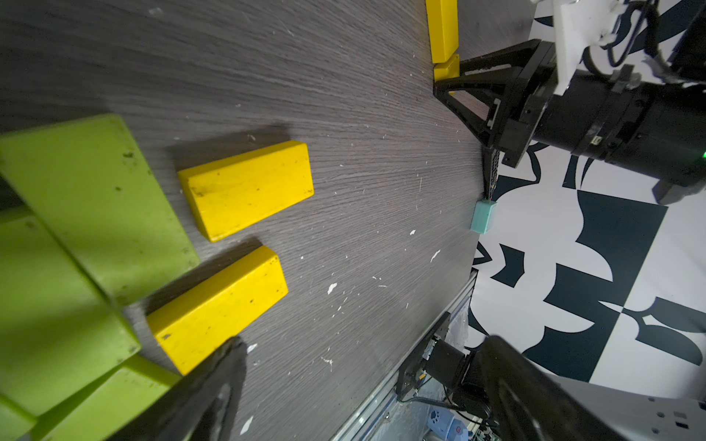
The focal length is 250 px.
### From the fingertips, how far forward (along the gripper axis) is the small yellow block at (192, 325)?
0.017 m

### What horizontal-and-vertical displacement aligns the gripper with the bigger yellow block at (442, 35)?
0.074 m to the right, 0.120 m up

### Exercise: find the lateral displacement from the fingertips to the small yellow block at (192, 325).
0.077 m to the left

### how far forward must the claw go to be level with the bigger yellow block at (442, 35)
0.200 m

